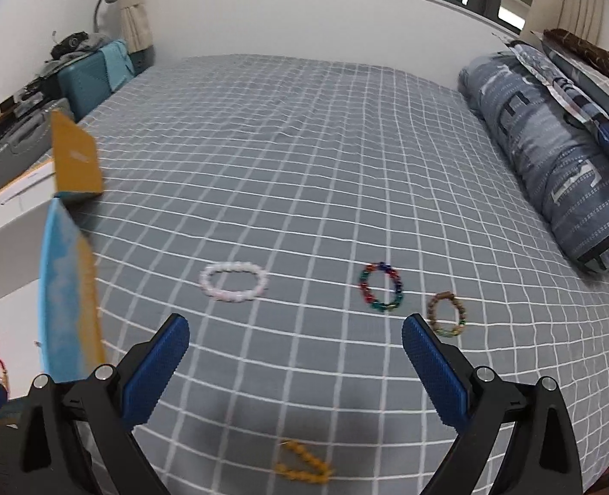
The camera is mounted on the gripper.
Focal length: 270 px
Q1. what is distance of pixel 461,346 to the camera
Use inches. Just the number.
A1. 10.5

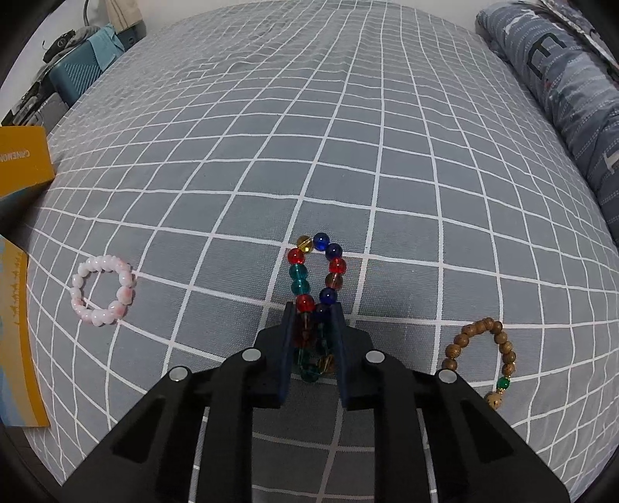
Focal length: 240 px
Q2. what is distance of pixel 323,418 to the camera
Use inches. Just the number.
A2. 3.9

